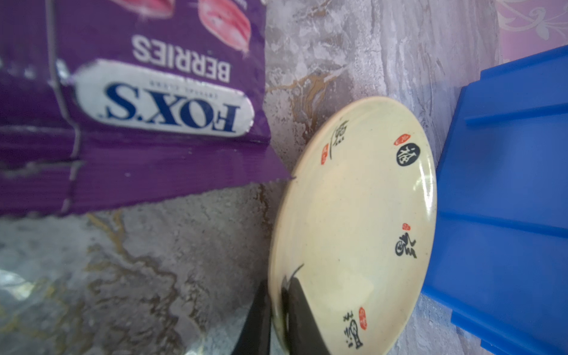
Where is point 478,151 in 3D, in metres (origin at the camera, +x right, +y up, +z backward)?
(0.173, 0.022, -0.183)

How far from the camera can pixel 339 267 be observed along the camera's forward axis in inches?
4.99

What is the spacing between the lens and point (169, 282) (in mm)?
76

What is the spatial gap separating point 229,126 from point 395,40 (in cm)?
15.5

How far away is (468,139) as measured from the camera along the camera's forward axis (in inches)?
7.69

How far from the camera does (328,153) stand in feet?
0.335

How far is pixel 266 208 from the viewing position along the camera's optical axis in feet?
0.318

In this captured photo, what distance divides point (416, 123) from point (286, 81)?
0.297 ft

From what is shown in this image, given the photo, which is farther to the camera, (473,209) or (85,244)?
(473,209)

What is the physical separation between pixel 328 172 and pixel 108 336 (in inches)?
4.18

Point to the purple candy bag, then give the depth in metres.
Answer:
(134, 105), 0.049 metres

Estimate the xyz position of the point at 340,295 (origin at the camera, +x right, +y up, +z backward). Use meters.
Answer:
(0.035, -0.068, -0.128)

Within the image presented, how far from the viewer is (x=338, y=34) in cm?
11.8

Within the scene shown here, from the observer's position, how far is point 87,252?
0.063m

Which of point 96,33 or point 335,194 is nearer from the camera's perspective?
point 96,33

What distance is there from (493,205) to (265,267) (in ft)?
0.579

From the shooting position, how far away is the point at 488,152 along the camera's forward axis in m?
0.176
